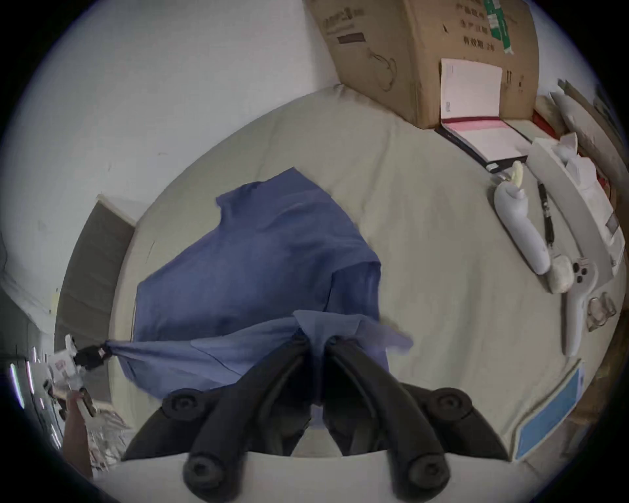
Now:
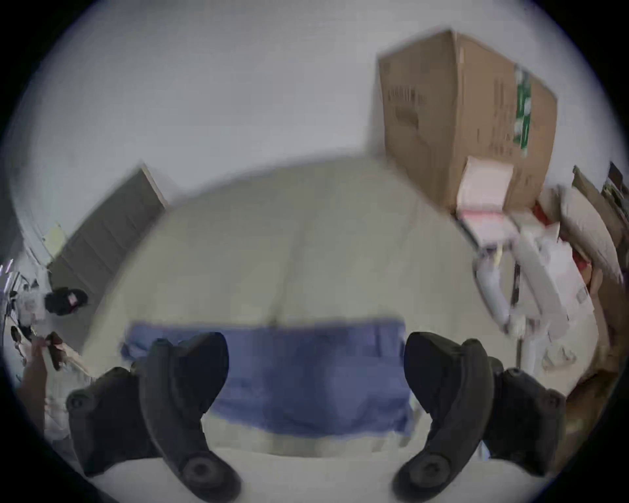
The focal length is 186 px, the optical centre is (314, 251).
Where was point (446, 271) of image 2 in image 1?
[452, 208]
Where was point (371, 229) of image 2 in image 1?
[334, 173]
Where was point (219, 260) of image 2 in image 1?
[176, 269]
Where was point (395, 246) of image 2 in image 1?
[371, 187]
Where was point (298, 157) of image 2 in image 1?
[244, 122]
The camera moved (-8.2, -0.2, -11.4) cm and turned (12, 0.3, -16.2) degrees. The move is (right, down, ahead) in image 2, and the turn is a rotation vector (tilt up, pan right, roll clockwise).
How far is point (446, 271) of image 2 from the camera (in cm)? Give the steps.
In image 1: (452, 208)
Lens distortion: too large to triangulate
Estimated depth ≈ 32.8 cm
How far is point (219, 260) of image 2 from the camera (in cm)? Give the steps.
In image 1: (176, 269)
Lens distortion: too large to triangulate
Estimated depth ≈ 48.6 cm
